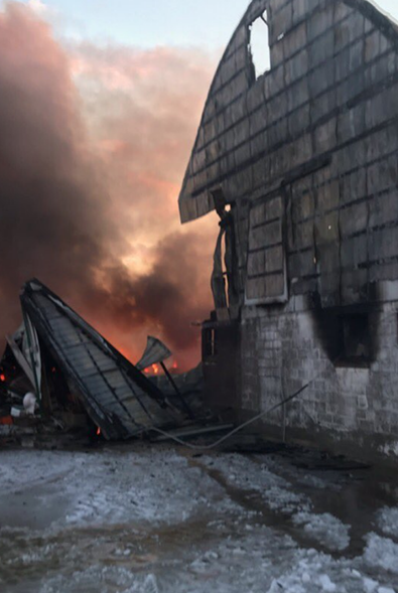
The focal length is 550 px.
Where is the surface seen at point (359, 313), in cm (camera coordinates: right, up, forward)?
(285, -31, 985)

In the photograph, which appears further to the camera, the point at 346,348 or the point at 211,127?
the point at 211,127

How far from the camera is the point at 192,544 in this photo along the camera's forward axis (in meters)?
5.30

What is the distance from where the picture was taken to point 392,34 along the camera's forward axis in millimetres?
9110

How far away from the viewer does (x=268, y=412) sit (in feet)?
39.4

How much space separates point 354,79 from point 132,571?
29.3 ft

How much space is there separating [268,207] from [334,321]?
337 centimetres

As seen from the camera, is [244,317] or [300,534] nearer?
[300,534]

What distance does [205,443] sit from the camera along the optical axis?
11.5m

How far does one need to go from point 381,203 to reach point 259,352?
478 cm

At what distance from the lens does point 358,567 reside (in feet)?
15.5

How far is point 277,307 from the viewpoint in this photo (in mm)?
12115

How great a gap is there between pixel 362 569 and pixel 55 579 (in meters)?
2.58

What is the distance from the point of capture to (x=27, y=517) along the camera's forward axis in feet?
20.3

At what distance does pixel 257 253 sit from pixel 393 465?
226 inches

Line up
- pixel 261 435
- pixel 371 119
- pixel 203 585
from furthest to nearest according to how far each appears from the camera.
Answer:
pixel 261 435
pixel 371 119
pixel 203 585

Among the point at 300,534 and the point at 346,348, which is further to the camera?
the point at 346,348

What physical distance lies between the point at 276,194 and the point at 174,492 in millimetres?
7160

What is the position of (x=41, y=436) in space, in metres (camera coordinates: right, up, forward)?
(-3.62, -3.22, 12.54)

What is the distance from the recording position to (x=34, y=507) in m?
6.56

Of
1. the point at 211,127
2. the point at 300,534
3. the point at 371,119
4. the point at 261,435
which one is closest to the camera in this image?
the point at 300,534

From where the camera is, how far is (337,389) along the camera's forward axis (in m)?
10.2

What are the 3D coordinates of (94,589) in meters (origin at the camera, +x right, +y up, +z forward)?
(-0.82, -2.29, 4.23)
